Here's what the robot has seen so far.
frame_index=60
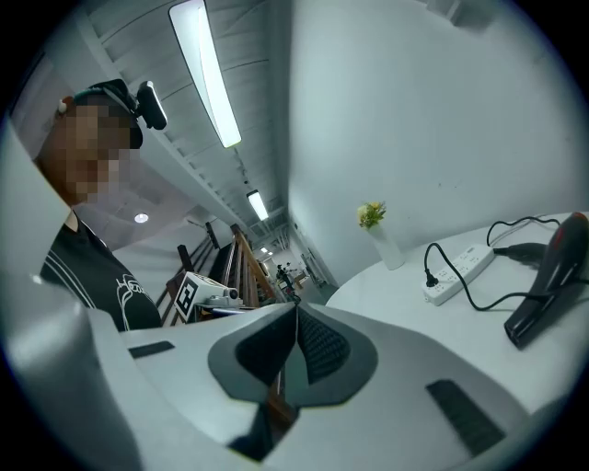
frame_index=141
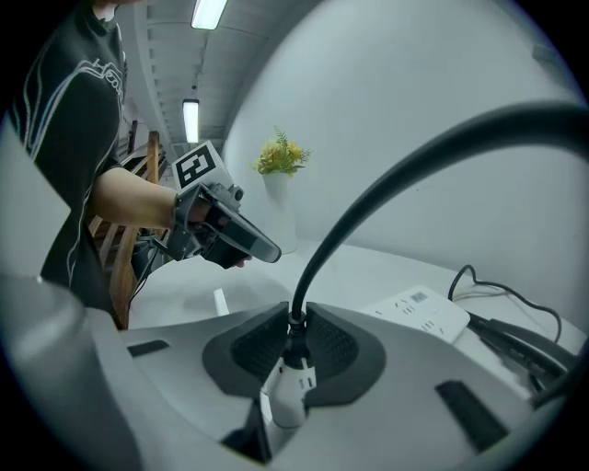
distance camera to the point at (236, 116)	1.49 m
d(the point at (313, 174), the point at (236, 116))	1.91 m
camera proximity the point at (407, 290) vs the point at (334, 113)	the point at (407, 290)
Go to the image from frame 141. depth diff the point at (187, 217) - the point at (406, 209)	-0.17 m
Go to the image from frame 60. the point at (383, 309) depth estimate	0.39 m
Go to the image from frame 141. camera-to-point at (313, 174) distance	0.58 m
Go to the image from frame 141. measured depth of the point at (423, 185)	0.27 m
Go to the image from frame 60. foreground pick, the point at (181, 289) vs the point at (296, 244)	the point at (181, 289)
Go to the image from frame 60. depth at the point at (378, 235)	0.59 m
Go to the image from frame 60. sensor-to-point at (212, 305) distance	0.18 m
